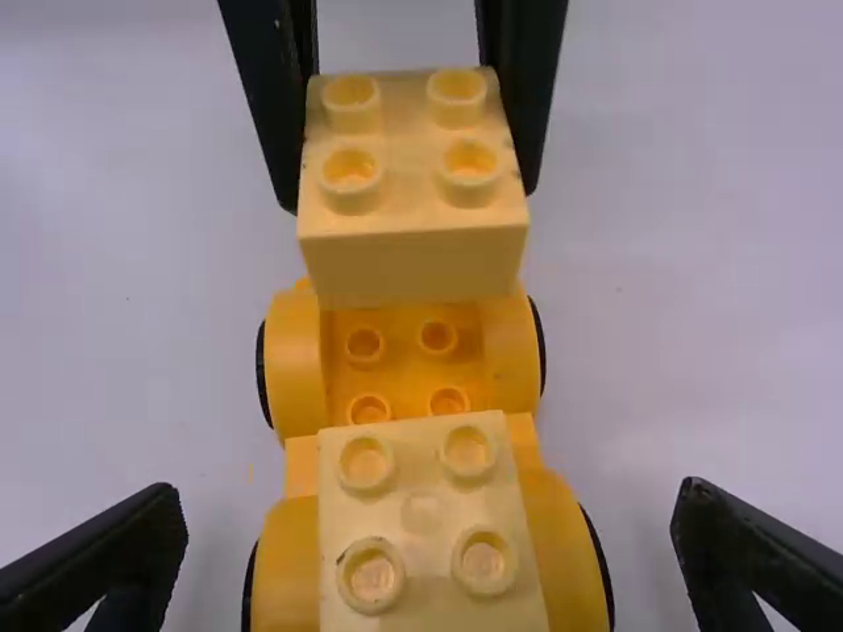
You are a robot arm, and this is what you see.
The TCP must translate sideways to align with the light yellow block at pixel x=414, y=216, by 0.2 cm left.
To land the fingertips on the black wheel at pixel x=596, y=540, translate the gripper 2.9 cm right, 0.0 cm down and 0.7 cm back.
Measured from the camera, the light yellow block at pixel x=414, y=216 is 6.9 cm away.
